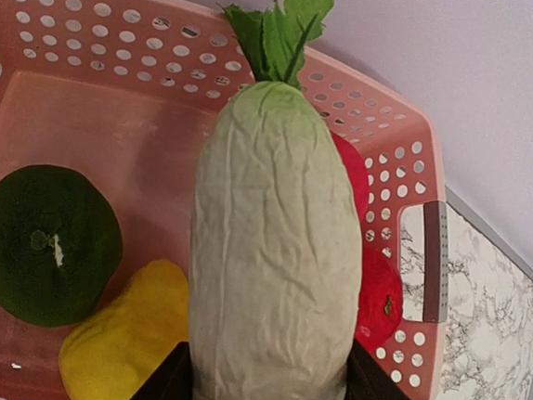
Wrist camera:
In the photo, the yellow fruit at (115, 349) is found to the left of the gripper.
